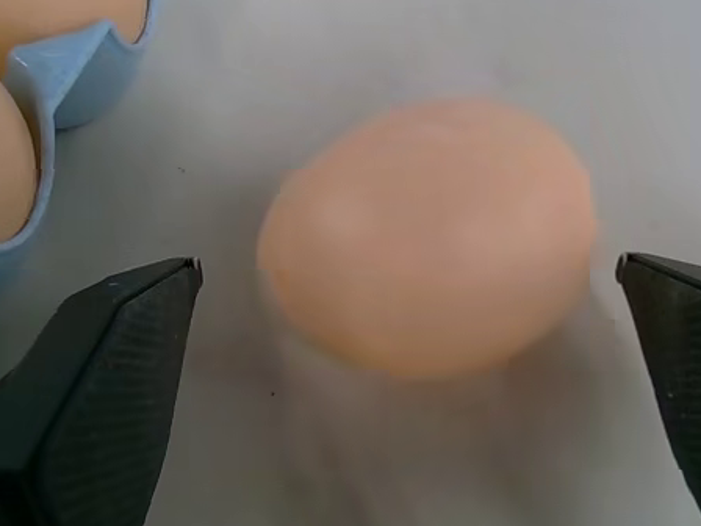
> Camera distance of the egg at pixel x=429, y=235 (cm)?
Approximately 8.1 cm
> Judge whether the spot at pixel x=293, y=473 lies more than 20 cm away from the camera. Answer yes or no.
No
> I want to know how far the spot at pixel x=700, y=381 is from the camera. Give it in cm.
Approximately 7.7 cm
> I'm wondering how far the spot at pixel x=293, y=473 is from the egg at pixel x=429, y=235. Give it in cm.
Approximately 4.4 cm
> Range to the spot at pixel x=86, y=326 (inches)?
Approximately 2.8 in
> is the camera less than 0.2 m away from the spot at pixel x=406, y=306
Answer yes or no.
Yes
